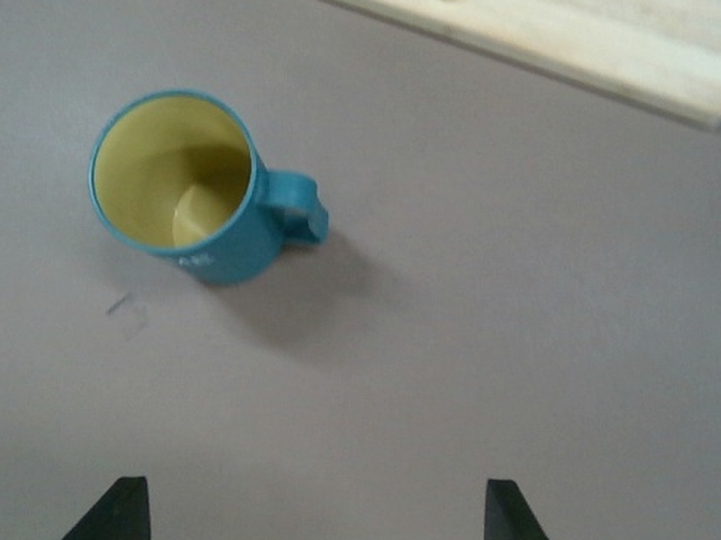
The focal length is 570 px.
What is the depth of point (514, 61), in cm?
36.3
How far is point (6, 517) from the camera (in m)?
0.345
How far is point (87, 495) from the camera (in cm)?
34.3
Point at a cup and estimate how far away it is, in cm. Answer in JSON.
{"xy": [183, 189], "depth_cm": 36.1}
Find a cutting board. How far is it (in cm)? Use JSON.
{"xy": [645, 19], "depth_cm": 34.9}
